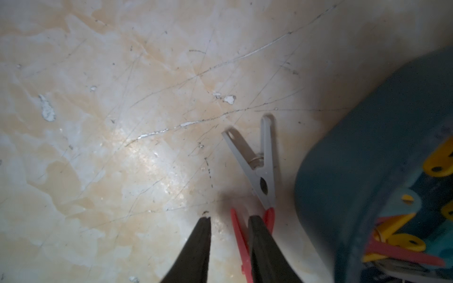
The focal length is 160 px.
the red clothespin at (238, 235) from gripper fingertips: 0.7 in.
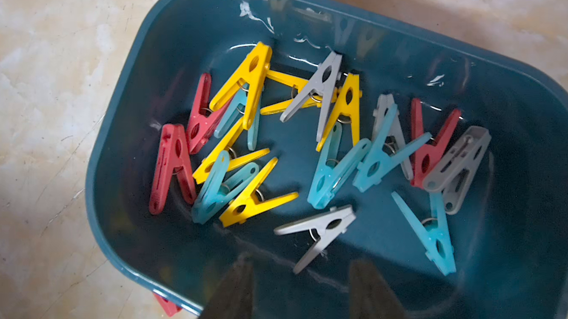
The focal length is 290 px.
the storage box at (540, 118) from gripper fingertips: 6.0 in.
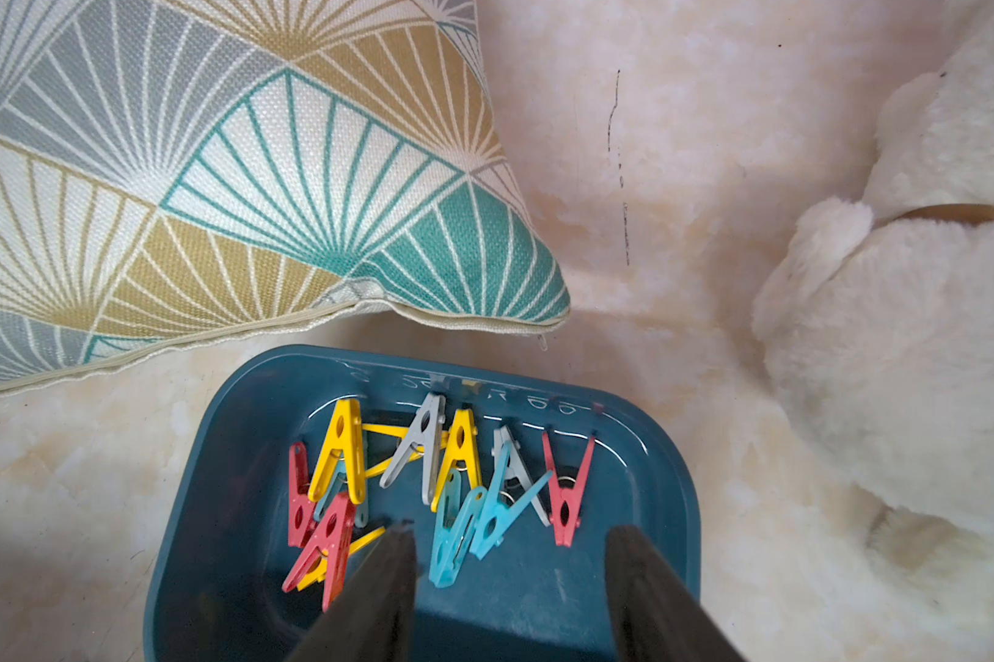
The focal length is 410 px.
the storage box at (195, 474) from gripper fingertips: 7.7 in.
